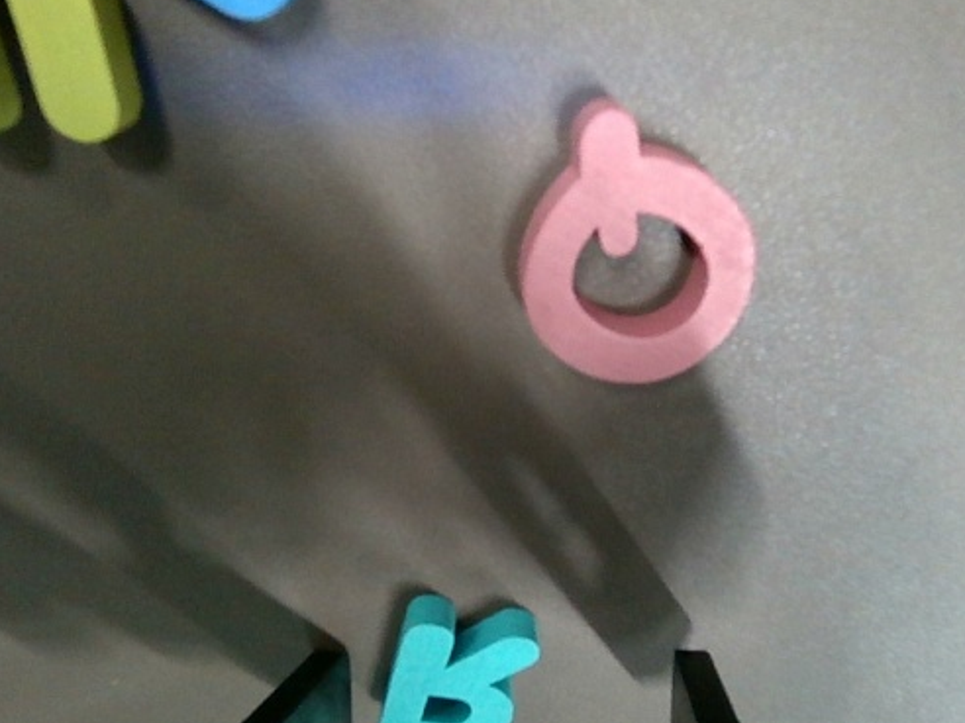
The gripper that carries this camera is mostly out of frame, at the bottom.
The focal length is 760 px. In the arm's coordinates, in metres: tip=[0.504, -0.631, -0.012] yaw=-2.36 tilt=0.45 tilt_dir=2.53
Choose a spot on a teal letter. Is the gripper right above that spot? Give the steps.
Teal letter: pixel (456, 674)
Where the gripper would land: (507, 703)
Error right in the picture ≈ -0.009 m
Error up in the picture ≈ 0.024 m
Picture right, in the arm's axes = (cos(yaw), sin(yaw)) = (cos(-2.36), sin(-2.36)) = (-0.710, -0.704)
Picture up, in the arm's axes = (-sin(yaw), cos(yaw)) = (0.704, -0.710)
Move = error right × picture right + error up × picture up = -0.009 × (-0.710, -0.704) + 0.024 × (0.704, -0.710) = (0.023, -0.011) m
Goal = tip + move = (0.504, -0.631) + (0.023, -0.011) = (0.527, -0.642) m
Length of the move = √(0.023² + (-0.011)²) = 0.025 m
Lined up (within 0.02 m)? 0.025 ≥ 0.02, so no
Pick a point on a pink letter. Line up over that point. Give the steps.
Pink letter: pixel (638, 267)
Where the gripper would land: (507, 703)
Error right in the picture ≈ 0.024 m
Error up in the picture ≈ 0.099 m
Picture right, in the arm's axes = (cos(yaw), sin(yaw)) = (cos(-2.36), sin(-2.36)) = (-0.710, -0.704)
Picture up, in the arm's axes = (-sin(yaw), cos(yaw)) = (0.704, -0.710)
Move = error right × picture right + error up × picture up = 0.024 × (-0.710, -0.704) + 0.099 × (0.704, -0.710) = (0.053, -0.087) m
Goal = tip + move = (0.504, -0.631) + (0.053, -0.087) = (0.557, -0.718) m
Length of the move = √(0.053² + (-0.087)²) = 0.102 m
Lined up already (within 0.02 m)? 0.102 ≥ 0.02, so no
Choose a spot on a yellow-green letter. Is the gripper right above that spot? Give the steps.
Yellow-green letter: pixel (26, 46)
Where the gripper would land: (507, 703)
Error right in the picture ≈ -0.047 m
Error up in the picture ≈ 0.131 m
Picture right, in the arm's axes = (cos(yaw), sin(yaw)) = (cos(-2.36), sin(-2.36)) = (-0.710, -0.704)
Picture up, in the arm's axes = (-sin(yaw), cos(yaw)) = (0.704, -0.710)
Move = error right × picture right + error up × picture up = -0.047 × (-0.710, -0.704) + 0.131 × (0.704, -0.710) = (0.126, -0.060) m
Goal = tip + move = (0.504, -0.631) + (0.126, -0.060) = (0.630, -0.691) m
Length of the move = √(0.126² + (-0.060)²) = 0.140 m
Lined up (within 0.02 m)? 0.140 ≥ 0.02, so no
